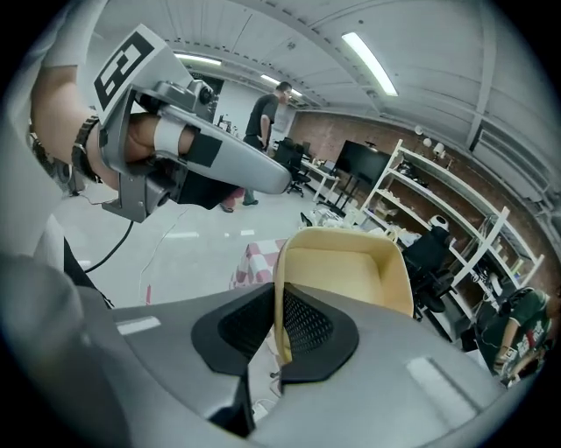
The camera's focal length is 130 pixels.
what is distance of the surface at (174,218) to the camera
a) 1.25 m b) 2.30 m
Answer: a)
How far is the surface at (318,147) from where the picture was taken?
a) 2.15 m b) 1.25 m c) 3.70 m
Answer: c)
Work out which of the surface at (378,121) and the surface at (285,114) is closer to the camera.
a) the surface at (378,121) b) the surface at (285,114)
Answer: a)
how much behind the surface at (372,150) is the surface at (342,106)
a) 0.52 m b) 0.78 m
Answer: b)
